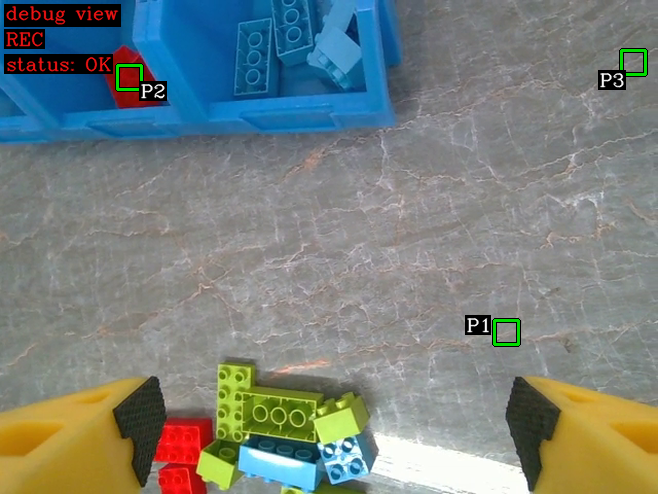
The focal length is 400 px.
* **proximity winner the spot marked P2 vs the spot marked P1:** spot marked P1
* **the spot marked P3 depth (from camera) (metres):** 0.275
